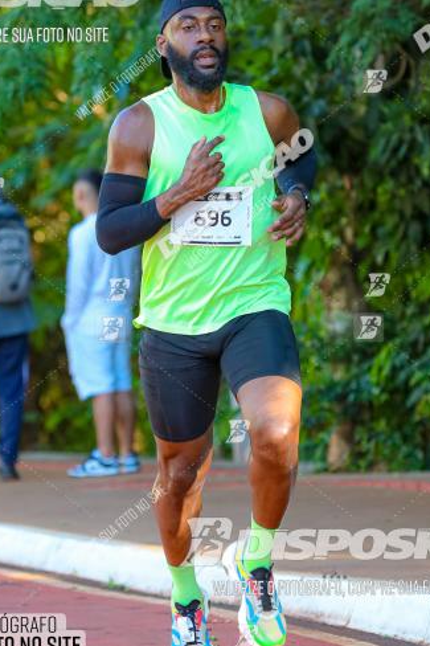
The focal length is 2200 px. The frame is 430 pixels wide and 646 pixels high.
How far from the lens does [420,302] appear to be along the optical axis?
16.0 metres

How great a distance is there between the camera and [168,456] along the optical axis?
7760 millimetres

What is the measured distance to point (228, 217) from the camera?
7566 millimetres

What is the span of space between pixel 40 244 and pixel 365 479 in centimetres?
1010

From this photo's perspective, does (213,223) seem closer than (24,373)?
Yes

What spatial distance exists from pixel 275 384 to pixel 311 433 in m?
10.0

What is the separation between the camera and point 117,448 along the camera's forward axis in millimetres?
20546

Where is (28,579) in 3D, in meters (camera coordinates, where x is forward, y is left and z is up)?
(10.81, 0.92, -1.26)

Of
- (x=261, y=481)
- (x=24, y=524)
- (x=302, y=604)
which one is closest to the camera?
(x=261, y=481)

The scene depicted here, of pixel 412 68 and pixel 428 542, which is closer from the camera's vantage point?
pixel 428 542

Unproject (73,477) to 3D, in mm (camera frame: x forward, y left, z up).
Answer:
(15342, 987, -1074)

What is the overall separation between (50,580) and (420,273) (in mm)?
5560

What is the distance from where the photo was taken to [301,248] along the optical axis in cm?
1657

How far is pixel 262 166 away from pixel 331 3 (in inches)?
284

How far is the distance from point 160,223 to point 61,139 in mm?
13732

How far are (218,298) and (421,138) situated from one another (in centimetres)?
726

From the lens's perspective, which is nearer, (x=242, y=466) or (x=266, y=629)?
(x=266, y=629)

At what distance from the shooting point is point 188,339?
7.64 meters

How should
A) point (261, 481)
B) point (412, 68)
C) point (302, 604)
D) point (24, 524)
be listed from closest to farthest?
point (261, 481) → point (302, 604) → point (24, 524) → point (412, 68)

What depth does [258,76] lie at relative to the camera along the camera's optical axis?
607 inches

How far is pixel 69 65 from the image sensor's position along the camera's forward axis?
19330mm

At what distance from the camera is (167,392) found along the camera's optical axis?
763cm

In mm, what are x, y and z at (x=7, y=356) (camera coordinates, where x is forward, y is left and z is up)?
(15305, 1444, -234)
